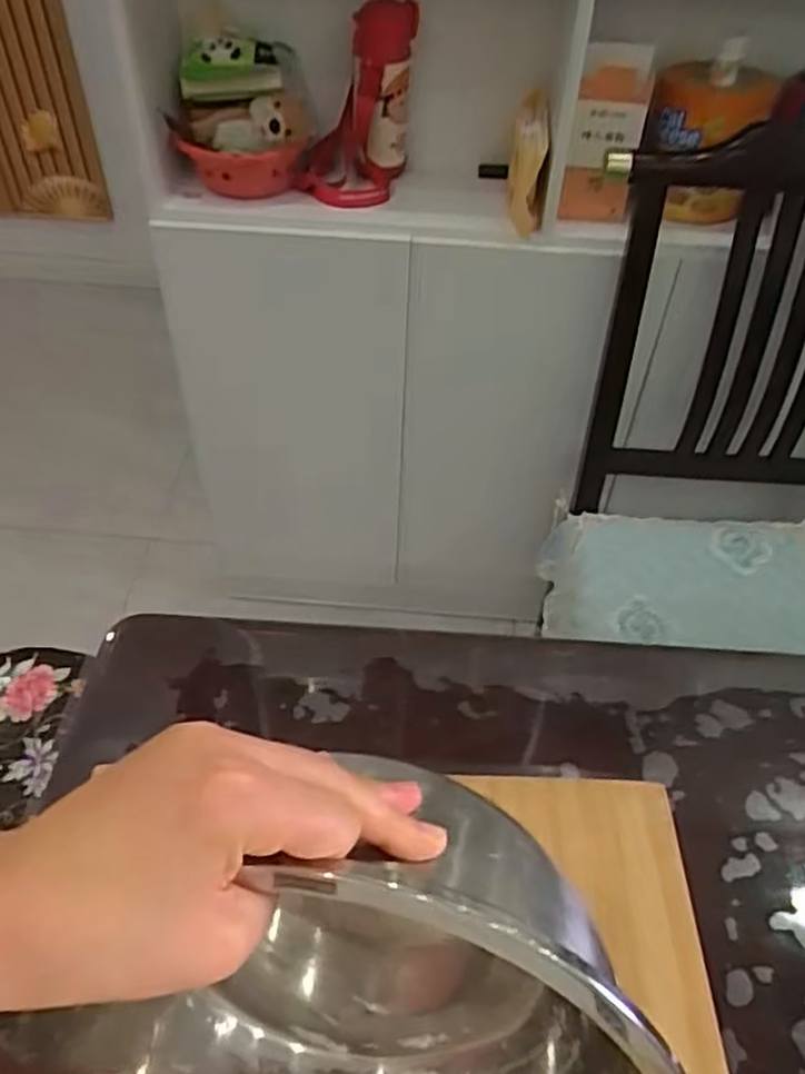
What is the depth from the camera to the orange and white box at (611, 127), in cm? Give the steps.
Opposite edges: (624, 42), (591, 222)
Real size across the view ≈ 24.0 cm
Apparent size = √((624 − 591)² + (222 − 42)²) = 183 px
Focal length ≈ 800 px
Distance from the camera = focal length × real size / apparent size = 800 × 24.0 / 183 = 104.9 cm
